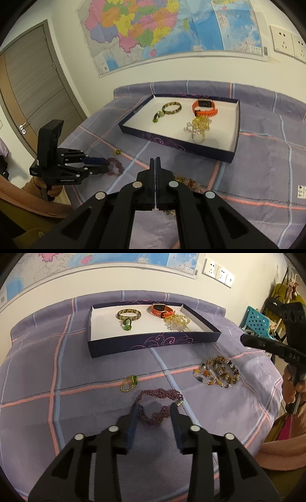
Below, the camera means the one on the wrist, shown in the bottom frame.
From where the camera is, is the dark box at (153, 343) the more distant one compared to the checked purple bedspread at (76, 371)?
yes

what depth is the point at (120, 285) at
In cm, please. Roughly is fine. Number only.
30

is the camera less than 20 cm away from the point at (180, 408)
yes

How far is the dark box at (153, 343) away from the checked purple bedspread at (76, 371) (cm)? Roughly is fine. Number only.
13

